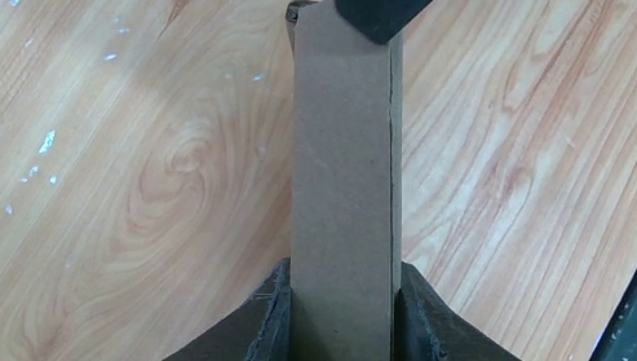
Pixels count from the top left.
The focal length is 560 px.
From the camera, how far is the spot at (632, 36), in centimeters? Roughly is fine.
Roughly 22cm.
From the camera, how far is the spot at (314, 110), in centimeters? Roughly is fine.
Roughly 12cm.
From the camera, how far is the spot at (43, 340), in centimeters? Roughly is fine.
Roughly 20cm.
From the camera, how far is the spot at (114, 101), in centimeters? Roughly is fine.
Roughly 21cm.
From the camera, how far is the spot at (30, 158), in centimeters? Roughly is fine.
Roughly 20cm.
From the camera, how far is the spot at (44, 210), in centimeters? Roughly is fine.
Roughly 20cm.
